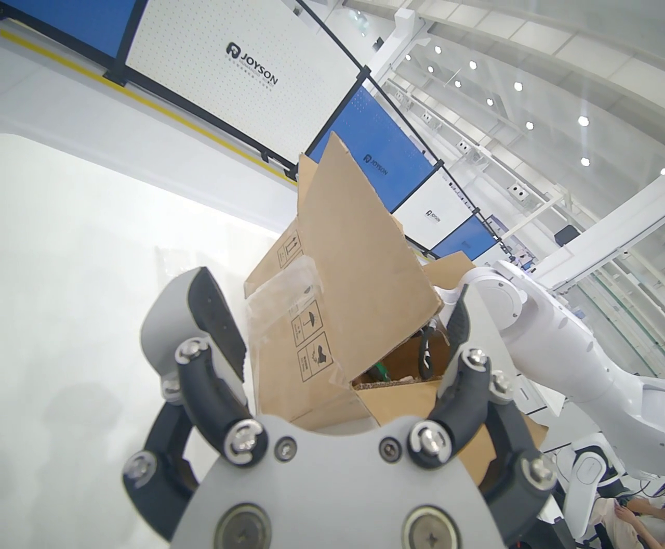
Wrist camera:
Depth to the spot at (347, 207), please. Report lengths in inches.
About 9.1 in.
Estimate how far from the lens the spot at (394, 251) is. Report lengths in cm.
Approximately 17.2 cm.
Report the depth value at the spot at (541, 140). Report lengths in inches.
Estimated at 246.8 in.
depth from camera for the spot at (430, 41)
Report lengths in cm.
The spot at (430, 41) sits about 652.7 cm away.
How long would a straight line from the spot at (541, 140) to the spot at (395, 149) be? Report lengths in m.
I get 6.471 m.
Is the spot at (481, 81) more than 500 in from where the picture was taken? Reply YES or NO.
NO.
